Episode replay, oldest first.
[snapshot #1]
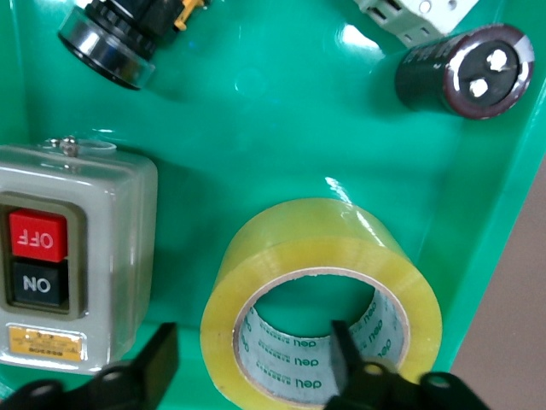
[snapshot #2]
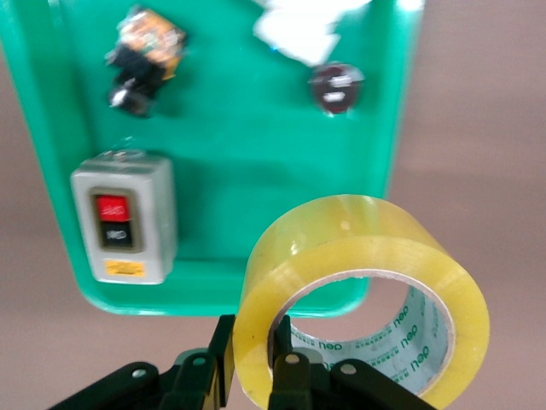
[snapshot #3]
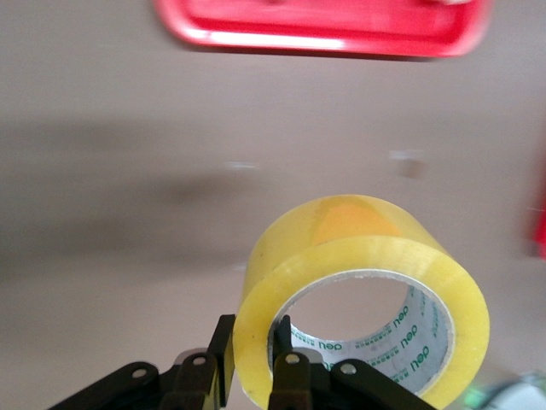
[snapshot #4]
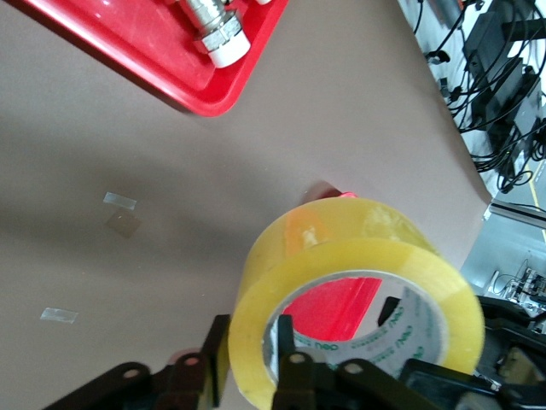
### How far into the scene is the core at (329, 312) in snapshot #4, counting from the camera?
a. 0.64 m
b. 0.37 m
a.

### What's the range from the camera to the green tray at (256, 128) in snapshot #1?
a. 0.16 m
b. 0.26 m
a.

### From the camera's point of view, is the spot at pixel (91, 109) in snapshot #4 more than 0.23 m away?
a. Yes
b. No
a.

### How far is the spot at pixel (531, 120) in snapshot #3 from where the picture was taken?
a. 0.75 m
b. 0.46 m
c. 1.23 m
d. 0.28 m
b.

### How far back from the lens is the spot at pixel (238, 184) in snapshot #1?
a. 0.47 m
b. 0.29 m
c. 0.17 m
c.

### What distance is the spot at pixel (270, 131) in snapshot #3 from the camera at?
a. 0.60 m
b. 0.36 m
b.

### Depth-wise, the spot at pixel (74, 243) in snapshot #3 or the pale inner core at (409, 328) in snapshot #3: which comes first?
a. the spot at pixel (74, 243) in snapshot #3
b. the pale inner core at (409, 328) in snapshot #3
b.

